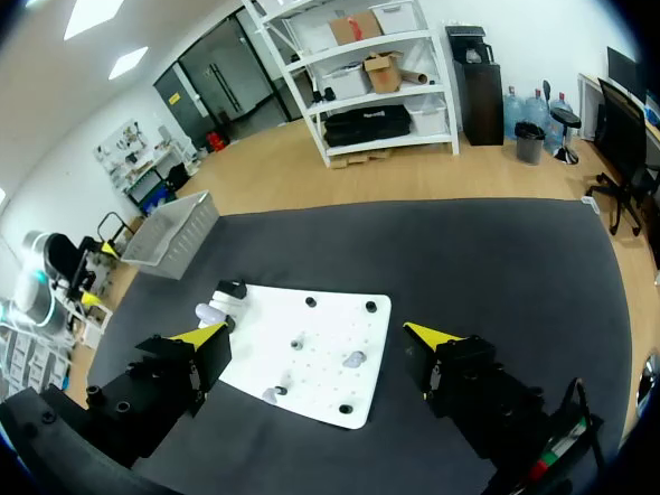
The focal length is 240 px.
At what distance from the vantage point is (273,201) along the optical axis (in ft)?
6.570

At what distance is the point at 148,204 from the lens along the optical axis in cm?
276.4

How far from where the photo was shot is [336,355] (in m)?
0.251

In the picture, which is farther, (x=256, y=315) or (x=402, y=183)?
(x=402, y=183)

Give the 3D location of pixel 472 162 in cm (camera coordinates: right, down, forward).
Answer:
(106.3, -62.4, 145.1)

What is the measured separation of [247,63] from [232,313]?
3881 mm

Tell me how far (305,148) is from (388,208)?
7.844 feet

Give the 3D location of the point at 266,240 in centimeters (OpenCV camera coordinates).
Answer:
(-12.1, -1.4, 44.6)

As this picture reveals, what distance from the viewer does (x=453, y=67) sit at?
1298 mm

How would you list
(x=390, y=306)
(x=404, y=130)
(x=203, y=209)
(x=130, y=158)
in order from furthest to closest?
1. (x=130, y=158)
2. (x=404, y=130)
3. (x=203, y=209)
4. (x=390, y=306)

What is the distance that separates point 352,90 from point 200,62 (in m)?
3.178

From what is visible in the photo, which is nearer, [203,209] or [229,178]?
[203,209]

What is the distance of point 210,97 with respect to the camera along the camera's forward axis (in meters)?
3.105

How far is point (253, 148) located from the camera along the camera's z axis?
127.56 inches

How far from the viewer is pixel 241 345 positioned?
30.0cm

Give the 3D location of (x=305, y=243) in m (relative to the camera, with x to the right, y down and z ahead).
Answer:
(-0.040, -0.007, 0.399)

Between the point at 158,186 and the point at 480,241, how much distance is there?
406.0cm

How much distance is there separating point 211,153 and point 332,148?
3518 mm

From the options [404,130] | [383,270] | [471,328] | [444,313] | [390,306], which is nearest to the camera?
[471,328]

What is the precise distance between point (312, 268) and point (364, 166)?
1.692 metres

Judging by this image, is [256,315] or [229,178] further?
[229,178]

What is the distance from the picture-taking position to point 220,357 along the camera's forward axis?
0.288 feet

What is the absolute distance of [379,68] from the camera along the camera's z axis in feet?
3.905
